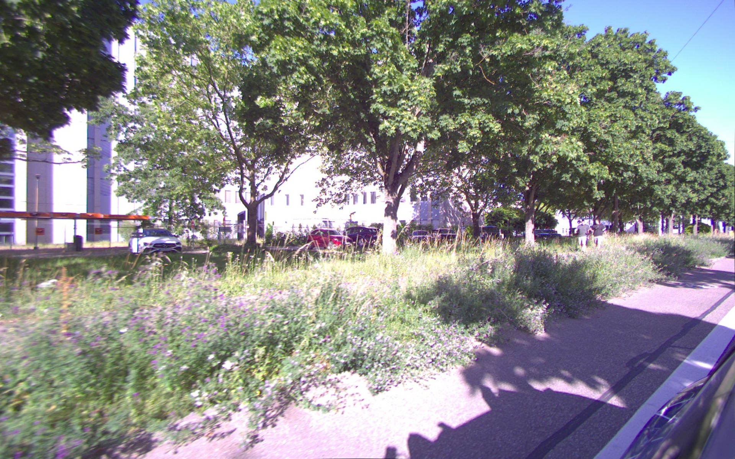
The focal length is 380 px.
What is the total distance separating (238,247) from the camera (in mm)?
20436

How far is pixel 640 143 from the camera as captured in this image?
18255 millimetres

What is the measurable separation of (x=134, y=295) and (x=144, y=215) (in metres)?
24.8

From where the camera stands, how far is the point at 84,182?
41.9 m

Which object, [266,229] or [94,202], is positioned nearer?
[266,229]

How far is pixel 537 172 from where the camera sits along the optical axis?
19468 millimetres

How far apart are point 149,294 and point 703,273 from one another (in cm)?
1589

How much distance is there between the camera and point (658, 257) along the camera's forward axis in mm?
11557

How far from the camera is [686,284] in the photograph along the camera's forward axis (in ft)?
32.6

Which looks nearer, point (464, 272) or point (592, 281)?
point (464, 272)

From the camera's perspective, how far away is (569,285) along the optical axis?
719cm

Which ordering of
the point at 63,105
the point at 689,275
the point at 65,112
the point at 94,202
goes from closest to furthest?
the point at 63,105 → the point at 65,112 → the point at 689,275 → the point at 94,202

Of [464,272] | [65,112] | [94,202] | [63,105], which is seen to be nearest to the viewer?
[464,272]

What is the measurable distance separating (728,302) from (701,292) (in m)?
1.16

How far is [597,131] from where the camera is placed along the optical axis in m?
15.9

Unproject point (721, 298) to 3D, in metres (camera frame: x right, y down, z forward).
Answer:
(7.62, 1.49, 8.07)

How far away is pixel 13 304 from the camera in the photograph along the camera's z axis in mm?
5835

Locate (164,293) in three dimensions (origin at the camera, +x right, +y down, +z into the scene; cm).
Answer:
(-357, 120, 685)

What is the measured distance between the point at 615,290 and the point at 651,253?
15.2ft

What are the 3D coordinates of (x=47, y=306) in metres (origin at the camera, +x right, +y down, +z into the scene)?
(-4.82, 1.19, 5.82)

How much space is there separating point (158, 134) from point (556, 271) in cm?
3410

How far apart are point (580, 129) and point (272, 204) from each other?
5295cm

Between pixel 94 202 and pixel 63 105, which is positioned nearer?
pixel 63 105
